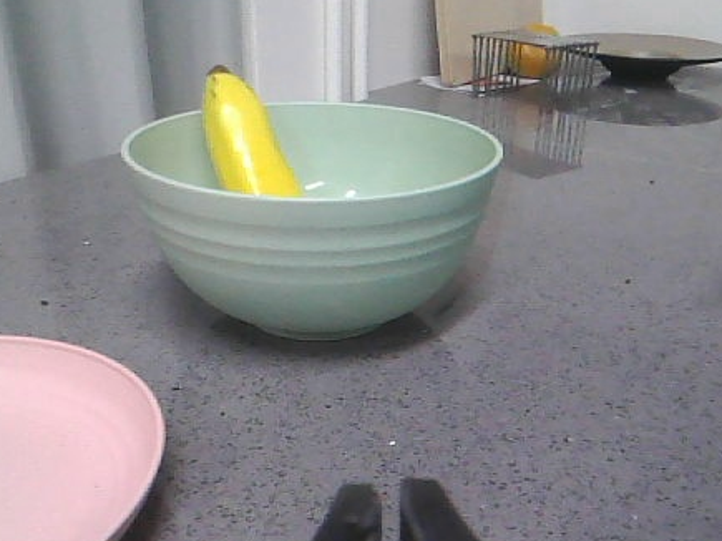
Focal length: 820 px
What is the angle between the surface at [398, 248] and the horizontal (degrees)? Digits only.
77
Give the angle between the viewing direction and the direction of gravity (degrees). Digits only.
67
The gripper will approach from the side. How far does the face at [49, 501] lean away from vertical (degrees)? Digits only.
87
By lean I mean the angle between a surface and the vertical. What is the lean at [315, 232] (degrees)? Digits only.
12
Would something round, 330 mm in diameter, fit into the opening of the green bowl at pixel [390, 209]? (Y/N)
N
